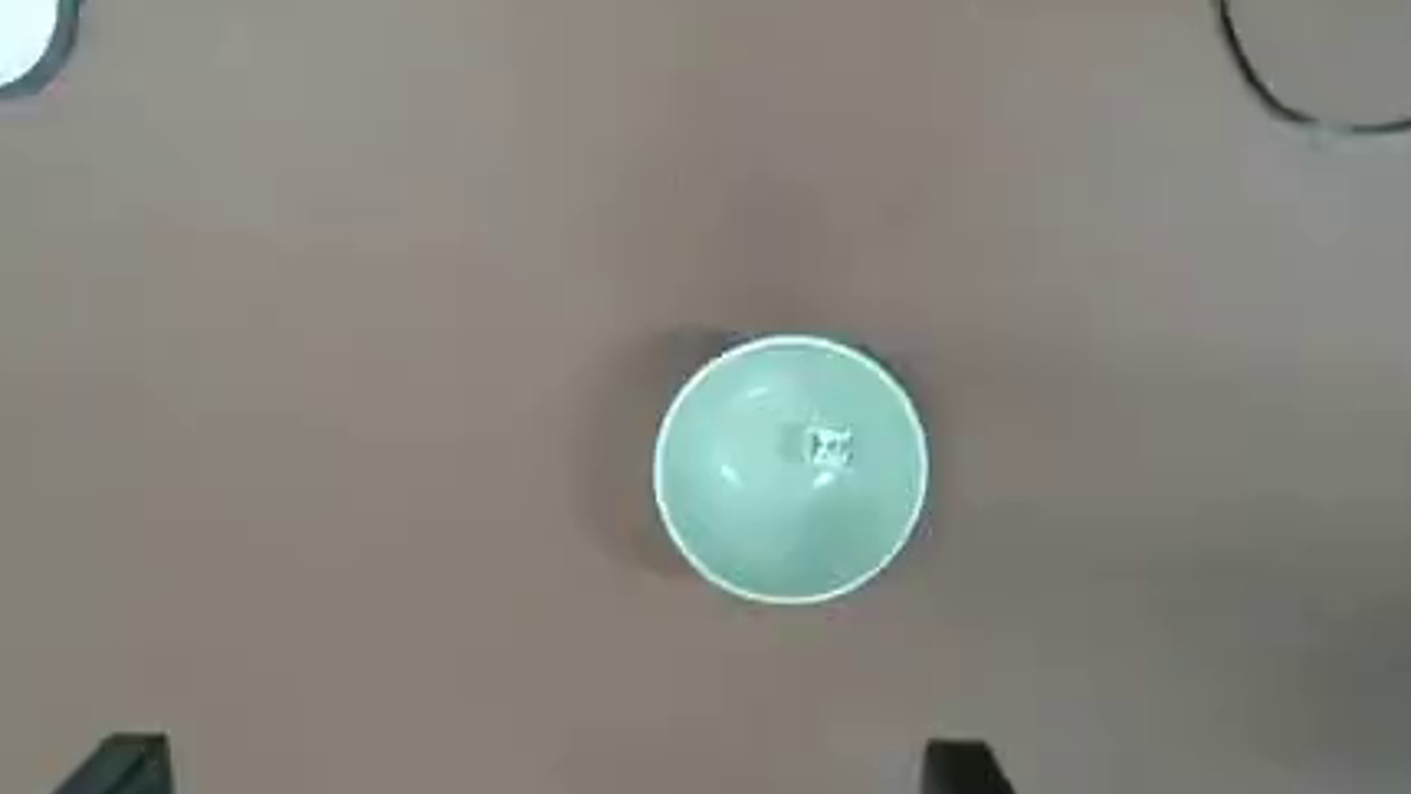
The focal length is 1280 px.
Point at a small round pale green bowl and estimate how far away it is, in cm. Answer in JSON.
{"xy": [789, 467], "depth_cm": 60.4}
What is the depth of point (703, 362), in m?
0.612
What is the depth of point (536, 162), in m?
0.602
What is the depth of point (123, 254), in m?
0.609
